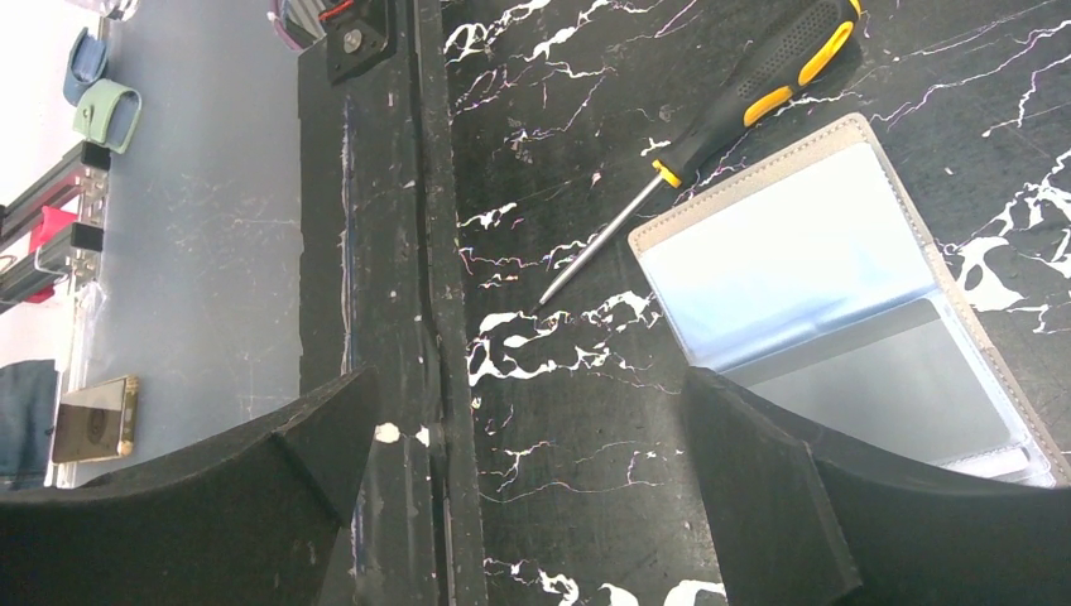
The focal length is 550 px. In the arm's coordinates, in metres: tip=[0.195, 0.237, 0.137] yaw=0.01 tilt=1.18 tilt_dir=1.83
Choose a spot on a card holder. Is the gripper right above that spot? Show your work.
Card holder: at (816, 308)
Spot straight below the gripper: (668, 403)
Gap right in the picture ≈ 0.067 m
Gap up in the picture ≈ 0.033 m
Picture right, in the arm's axes = (cos(yaw), sin(yaw)) = (cos(0.01), sin(0.01)) = (1.000, 0.010)
Picture up, in the arm's axes = (-sin(yaw), cos(yaw)) = (-0.010, 1.000)
Move = gap right * picture right + gap up * picture up = 0.067 * (1.000, 0.010) + 0.033 * (-0.010, 1.000) = (0.067, 0.034) m
Goal = tip + move = (0.195, 0.237) + (0.067, 0.034) = (0.262, 0.271) m
Length of the move = sqrt(0.067^2 + 0.034^2) = 0.075 m
Lined up (within 0.02 m)? 0.075 >= 0.02, so no
